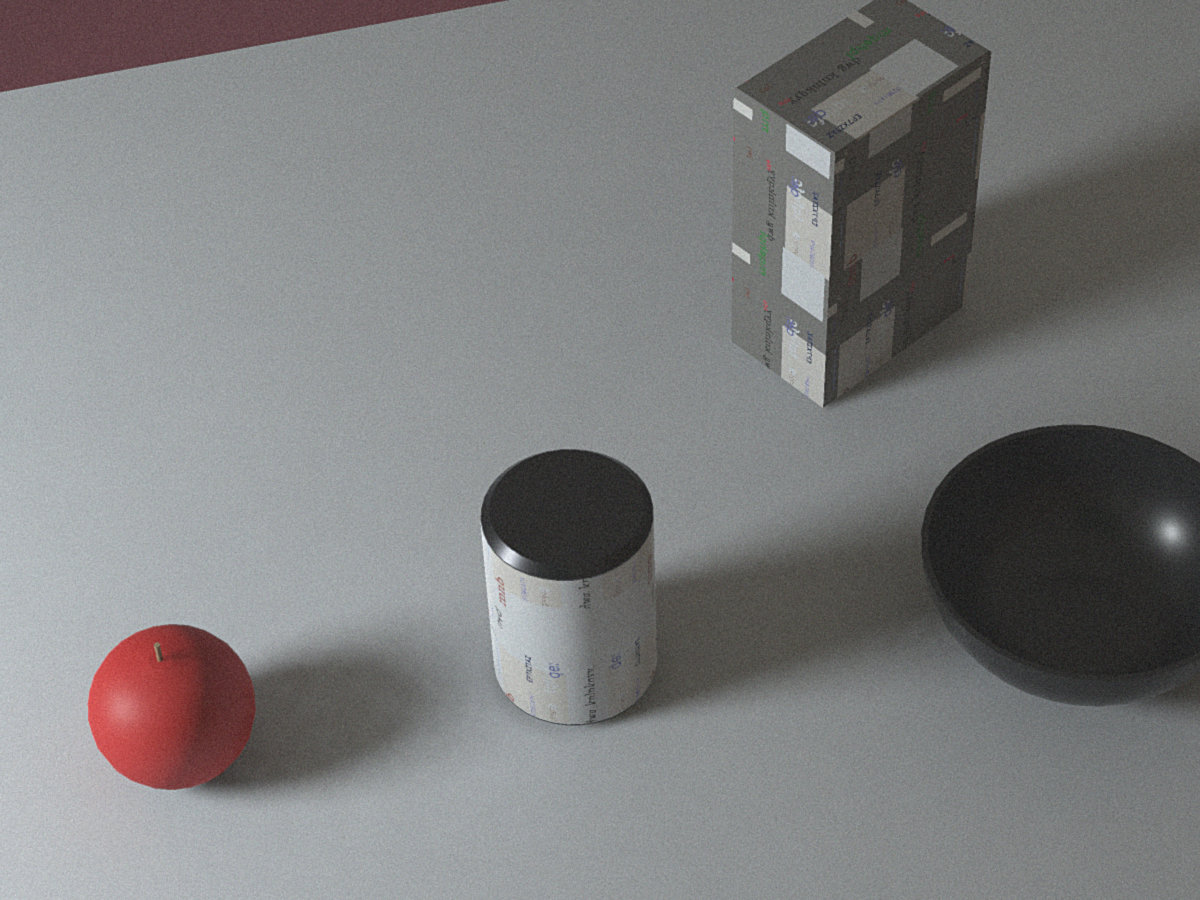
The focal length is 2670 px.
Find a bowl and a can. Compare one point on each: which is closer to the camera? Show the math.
Bowl: at (1071, 562), depth ≈ 124.3 cm
Can: at (571, 585), depth ≈ 111.6 cm
Compare the depths: 111.6 < 124.3
Closer to the camera: can
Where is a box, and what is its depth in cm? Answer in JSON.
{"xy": [855, 195], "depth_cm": 122.9}
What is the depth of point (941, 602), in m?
1.163
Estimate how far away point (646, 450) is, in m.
1.305
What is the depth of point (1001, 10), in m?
1.526
